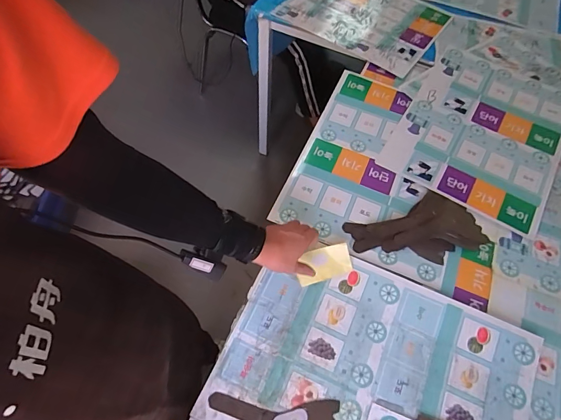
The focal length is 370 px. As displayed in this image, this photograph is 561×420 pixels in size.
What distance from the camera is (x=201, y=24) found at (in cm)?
174.5

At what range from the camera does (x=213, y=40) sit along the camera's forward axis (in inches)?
68.82

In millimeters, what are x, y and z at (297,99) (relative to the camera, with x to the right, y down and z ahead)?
(81, -528, 1756)

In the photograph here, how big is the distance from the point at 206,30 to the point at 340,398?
1.67 m

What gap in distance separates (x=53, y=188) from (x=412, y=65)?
3.428 feet

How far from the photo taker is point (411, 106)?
1.01 metres

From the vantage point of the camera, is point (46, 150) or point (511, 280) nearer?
point (46, 150)

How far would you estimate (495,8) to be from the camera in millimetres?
1373

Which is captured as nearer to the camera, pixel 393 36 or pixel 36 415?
pixel 36 415

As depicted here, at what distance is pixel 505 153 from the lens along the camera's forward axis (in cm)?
94.7

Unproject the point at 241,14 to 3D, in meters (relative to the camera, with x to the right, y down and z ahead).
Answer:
(-0.165, -0.826, 1.554)

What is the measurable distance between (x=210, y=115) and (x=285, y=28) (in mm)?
879

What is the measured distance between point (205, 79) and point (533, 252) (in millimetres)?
1653

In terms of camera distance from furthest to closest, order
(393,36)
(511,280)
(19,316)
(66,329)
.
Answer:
(393,36) → (511,280) → (66,329) → (19,316)

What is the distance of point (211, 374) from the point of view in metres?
0.64

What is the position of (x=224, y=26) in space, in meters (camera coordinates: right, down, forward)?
(-0.250, -0.825, 1.649)

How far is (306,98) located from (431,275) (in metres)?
1.17

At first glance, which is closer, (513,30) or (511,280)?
(511,280)

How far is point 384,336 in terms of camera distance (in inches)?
27.18

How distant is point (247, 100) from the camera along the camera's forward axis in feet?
6.14

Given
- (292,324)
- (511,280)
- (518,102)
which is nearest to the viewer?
(292,324)

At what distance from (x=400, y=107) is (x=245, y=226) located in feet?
2.20

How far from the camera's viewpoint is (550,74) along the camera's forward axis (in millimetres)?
1159
